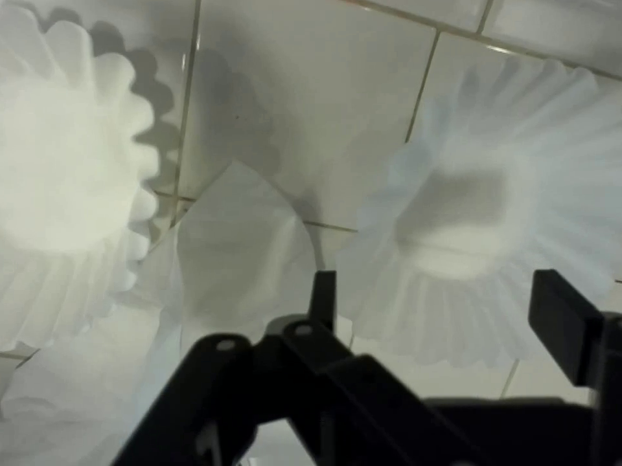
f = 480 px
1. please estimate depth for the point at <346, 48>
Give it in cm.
approx. 23.6 cm
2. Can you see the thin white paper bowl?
yes
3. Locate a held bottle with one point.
not in frame
